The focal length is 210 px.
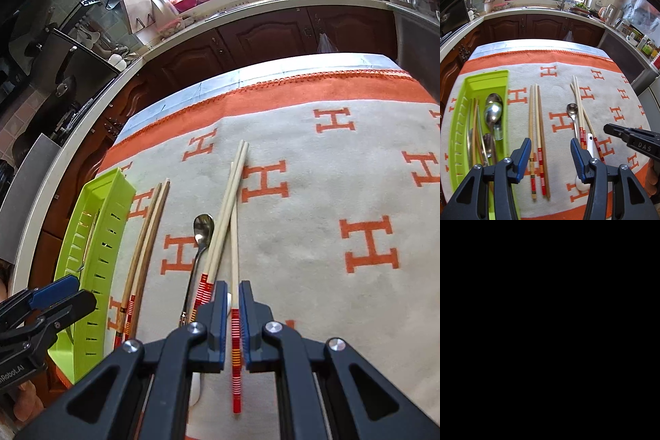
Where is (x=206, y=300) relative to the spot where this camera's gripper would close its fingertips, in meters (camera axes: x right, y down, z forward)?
(-0.020, 0.022, 0.036)

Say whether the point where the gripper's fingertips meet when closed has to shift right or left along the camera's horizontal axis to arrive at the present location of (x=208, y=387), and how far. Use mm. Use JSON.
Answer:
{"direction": "left", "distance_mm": 20}

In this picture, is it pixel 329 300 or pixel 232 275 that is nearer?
pixel 329 300

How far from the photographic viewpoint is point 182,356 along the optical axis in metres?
0.061

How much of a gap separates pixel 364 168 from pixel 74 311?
0.266 m

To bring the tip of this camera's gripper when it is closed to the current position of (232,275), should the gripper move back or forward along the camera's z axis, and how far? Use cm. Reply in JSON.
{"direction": "forward", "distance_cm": 4.1}

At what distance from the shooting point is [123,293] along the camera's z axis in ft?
0.712

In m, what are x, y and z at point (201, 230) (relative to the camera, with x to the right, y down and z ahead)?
(-0.018, 0.010, 0.193)

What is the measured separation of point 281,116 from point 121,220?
0.817 ft

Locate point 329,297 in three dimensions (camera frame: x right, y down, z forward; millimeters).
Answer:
(78, 55, 126)

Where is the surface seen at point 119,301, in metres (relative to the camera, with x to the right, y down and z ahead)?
(-0.124, 0.096, 0.215)

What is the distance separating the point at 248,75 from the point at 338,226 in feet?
1.104

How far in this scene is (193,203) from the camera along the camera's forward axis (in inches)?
8.82

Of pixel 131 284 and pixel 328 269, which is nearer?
pixel 328 269

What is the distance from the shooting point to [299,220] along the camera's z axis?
6.41 inches

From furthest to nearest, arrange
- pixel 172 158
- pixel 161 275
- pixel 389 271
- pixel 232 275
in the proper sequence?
pixel 172 158, pixel 161 275, pixel 232 275, pixel 389 271

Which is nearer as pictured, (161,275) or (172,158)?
(161,275)

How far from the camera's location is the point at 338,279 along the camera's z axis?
0.129 m

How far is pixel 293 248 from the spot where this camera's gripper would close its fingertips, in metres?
0.062

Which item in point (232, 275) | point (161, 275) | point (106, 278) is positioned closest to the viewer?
point (232, 275)

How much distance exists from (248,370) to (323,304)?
3.49 inches

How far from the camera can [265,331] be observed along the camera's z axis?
0.239ft

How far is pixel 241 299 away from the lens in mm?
100

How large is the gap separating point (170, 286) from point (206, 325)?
11.9 centimetres

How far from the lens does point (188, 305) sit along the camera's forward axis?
172 mm

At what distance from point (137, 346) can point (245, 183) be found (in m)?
0.173

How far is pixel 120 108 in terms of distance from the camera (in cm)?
61.2
